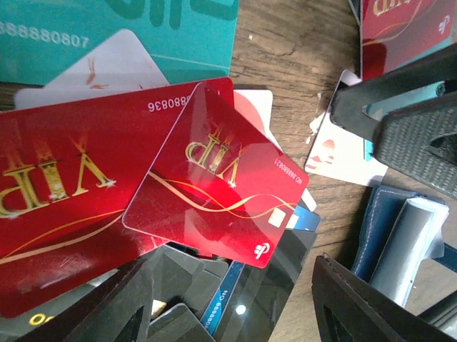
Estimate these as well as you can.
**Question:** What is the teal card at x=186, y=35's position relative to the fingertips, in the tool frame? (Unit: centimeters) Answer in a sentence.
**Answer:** Move 1.5 centimetres to the left, 7.4 centimetres up and 2.8 centimetres forward.

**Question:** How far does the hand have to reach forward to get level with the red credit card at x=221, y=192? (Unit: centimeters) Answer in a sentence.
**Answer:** I'd say 2.7 centimetres.

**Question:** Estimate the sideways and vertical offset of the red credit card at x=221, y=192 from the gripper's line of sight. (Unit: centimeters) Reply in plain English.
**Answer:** 0.4 centimetres to the left and 1.8 centimetres up, then it's aligned.

